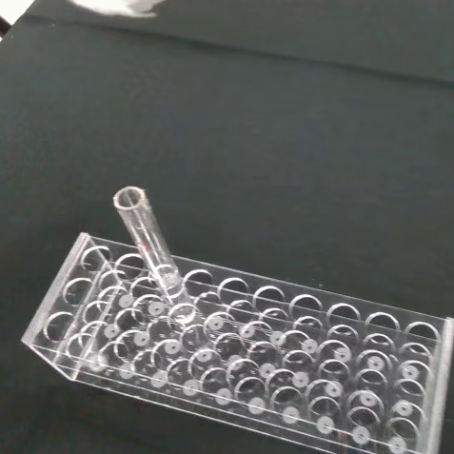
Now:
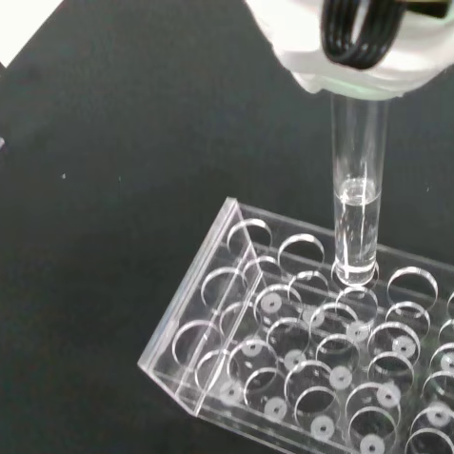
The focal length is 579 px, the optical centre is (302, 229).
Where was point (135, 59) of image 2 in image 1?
[27, 126]
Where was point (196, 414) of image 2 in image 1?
[73, 379]
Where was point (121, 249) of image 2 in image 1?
[18, 271]
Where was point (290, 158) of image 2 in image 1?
hidden
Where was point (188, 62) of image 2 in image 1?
[69, 127]
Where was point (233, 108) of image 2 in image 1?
[102, 161]
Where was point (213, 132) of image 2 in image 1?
[87, 180]
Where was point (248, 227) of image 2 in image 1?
[101, 251]
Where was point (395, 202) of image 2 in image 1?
[217, 225]
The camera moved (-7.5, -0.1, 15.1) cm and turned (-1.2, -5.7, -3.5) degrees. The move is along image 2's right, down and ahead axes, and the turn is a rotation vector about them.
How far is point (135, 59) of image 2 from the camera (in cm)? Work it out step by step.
Match in image 1: (27, 126)
Lens distortion: small
With the camera's turn undone = (27, 126) rotated by (1.2, 5.7, 3.5) degrees = (100, 104)
Shift in y = 104 − 59 = 45 px
Pixels from centre = 104 − 229 = -125 px
Depth = (focal length × move down − pixels from centre × move ahead) ÷ shift = (579 × (-0.1) − (-125) × 15.1) ÷ 45 = (-57.9 − (-1887.5)) ÷ 45 = 1829.6 ÷ 45 = 40.7 cm
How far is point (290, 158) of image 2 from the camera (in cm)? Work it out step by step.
Match in image 1: hidden, so can't triangulate
Depth ≈ 35.7 cm
